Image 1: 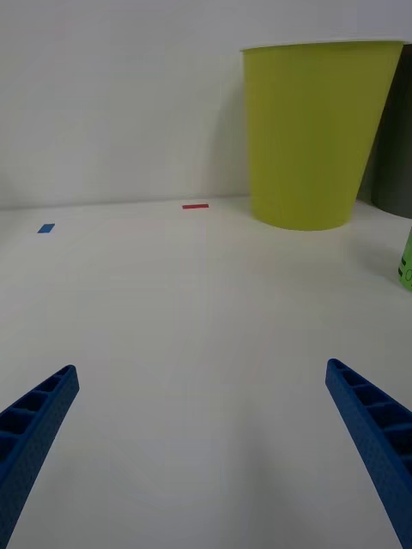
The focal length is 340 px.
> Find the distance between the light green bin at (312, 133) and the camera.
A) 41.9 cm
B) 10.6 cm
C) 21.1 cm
A
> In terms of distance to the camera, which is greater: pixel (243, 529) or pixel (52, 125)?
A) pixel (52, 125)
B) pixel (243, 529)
A
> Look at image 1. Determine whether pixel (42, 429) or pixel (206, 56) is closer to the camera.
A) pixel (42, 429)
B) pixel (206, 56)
A
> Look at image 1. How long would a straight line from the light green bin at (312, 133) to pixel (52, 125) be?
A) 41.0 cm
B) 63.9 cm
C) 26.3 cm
A
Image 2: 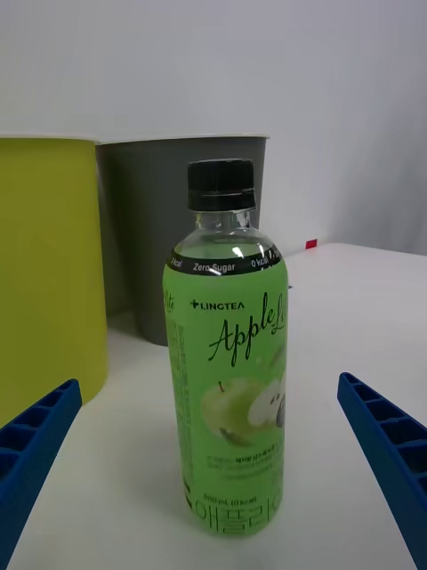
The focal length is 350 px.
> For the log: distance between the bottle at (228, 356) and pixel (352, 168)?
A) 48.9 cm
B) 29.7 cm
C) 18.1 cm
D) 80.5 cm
D
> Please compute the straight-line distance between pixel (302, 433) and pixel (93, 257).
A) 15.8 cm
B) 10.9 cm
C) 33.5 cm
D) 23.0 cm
D
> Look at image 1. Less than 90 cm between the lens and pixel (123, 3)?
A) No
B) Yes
B
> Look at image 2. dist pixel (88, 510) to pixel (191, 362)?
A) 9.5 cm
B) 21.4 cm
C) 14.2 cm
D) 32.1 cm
C
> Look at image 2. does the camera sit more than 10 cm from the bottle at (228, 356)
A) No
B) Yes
B
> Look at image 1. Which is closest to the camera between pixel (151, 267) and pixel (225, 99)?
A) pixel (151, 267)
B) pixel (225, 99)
A
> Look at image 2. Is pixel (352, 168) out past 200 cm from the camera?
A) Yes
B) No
B
